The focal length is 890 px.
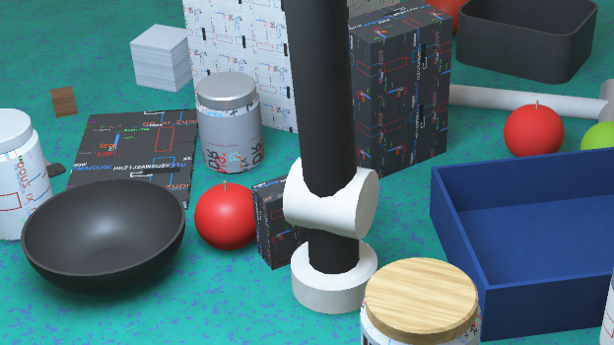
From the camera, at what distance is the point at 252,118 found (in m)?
0.933

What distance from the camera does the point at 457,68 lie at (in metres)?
1.145

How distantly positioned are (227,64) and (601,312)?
0.505 metres

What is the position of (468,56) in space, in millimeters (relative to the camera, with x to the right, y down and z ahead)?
(209, -150, 1144)

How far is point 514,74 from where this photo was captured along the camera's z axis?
3.671ft

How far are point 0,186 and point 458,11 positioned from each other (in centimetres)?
60.5

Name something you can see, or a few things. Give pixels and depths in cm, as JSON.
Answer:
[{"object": "jar", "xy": [230, 122], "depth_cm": 92.1}, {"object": "bin", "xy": [579, 234], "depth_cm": 84.5}, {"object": "bowl", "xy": [104, 236], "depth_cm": 87.0}]

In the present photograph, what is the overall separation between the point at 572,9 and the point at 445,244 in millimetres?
489

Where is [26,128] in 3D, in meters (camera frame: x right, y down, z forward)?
(-0.263, -0.041, 0.838)

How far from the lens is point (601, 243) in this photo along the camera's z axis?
32.72 inches

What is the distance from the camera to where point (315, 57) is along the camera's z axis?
635mm

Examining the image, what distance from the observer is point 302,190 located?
0.725m

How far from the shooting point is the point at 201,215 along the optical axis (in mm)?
826

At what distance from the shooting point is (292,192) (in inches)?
28.64
